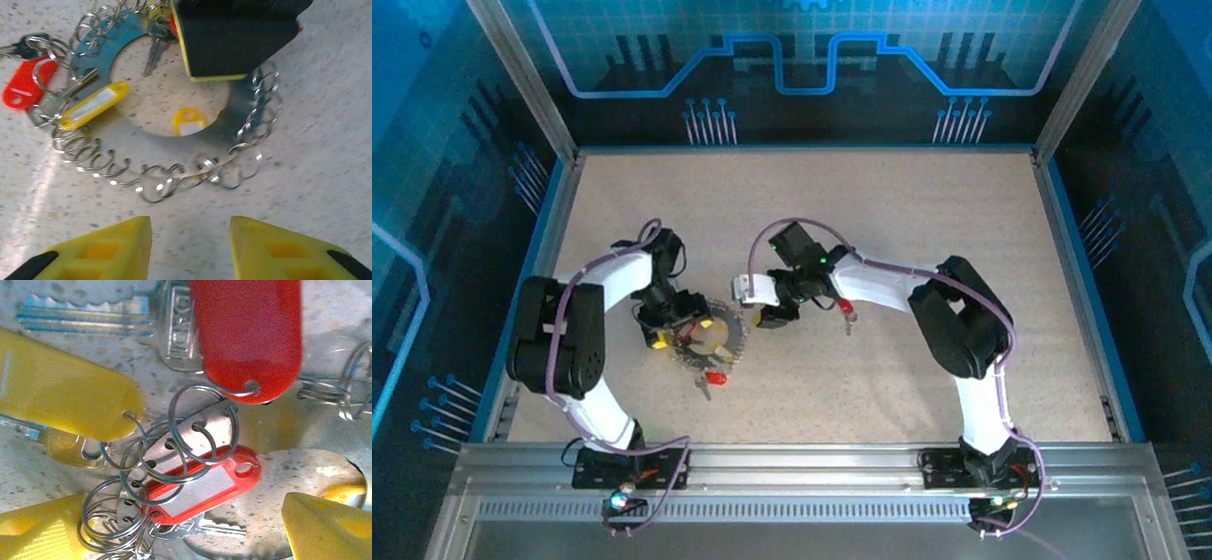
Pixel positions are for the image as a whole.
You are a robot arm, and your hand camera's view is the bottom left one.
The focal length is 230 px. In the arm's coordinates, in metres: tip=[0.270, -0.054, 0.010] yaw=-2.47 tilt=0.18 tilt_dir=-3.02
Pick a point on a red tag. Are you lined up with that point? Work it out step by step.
Red tag: pixel (206, 486)
Where the gripper would land: (189, 503)
Error right in the picture ≈ 0.006 m
Error up in the picture ≈ 0.013 m
Picture right, in the arm's axes = (cos(yaw), sin(yaw)) = (cos(-2.47), sin(-2.47)) = (-0.783, -0.622)
Picture up, in the arm's axes = (-sin(yaw), cos(yaw)) = (0.622, -0.783)
Move = error right * picture right + error up * picture up = 0.006 * (-0.783, -0.622) + 0.013 * (0.622, -0.783) = (0.003, -0.014) m
New position = tip + move = (0.270, -0.054) + (0.003, -0.014) = (0.273, -0.068) m
Distance to move = sqrt(0.003^2 + (-0.014)^2) = 0.014 m
Lined up (within 0.02 m)? 0.014 < 0.02, so yes
